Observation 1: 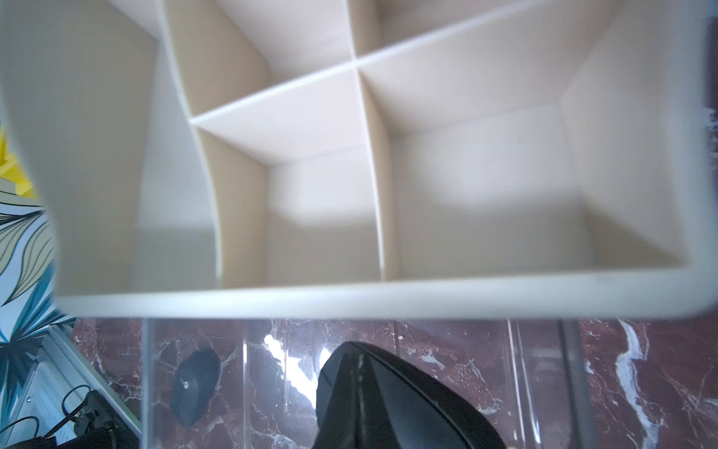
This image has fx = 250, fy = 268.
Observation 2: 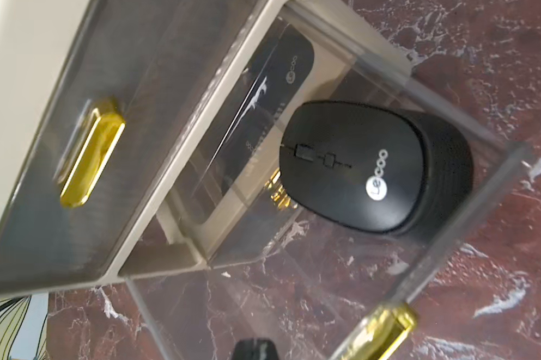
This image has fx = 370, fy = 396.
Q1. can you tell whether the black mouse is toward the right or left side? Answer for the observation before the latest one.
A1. left

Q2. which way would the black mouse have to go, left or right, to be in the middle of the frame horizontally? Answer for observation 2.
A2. left

